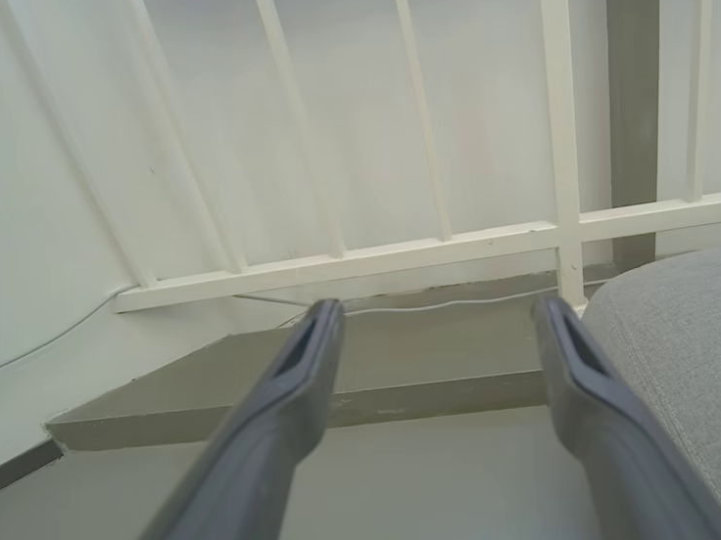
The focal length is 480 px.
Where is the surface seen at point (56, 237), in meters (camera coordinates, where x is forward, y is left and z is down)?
(0.898, 0.531, -0.057)

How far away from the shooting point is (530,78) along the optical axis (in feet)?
2.872

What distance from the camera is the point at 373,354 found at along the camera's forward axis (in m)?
0.890

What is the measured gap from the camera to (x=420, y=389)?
776 millimetres

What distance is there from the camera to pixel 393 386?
786 millimetres

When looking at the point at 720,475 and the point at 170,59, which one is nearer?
the point at 720,475

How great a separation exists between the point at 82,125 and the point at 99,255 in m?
0.233

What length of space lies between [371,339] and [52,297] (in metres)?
0.581

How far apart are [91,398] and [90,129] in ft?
1.691

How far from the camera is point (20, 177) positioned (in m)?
0.851

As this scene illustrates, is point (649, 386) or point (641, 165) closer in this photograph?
point (649, 386)

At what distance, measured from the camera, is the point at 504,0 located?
830 millimetres

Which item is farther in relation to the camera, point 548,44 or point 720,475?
point 548,44

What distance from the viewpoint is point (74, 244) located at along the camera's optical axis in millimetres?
916

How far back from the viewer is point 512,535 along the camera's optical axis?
1.867 ft

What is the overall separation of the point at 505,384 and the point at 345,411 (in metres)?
0.273

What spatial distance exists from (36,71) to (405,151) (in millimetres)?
639

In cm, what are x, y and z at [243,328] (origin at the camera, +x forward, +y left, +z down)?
(112.5, 26.2, 13.4)

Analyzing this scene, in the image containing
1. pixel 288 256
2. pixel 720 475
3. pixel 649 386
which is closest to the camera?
pixel 720 475

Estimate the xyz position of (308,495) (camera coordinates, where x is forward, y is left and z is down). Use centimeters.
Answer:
(72.4, 7.7, 34.0)

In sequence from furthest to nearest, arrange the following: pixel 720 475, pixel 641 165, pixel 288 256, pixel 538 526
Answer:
pixel 288 256 > pixel 641 165 > pixel 538 526 > pixel 720 475

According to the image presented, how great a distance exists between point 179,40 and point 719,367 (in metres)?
1.037

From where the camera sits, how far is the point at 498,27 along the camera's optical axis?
854mm
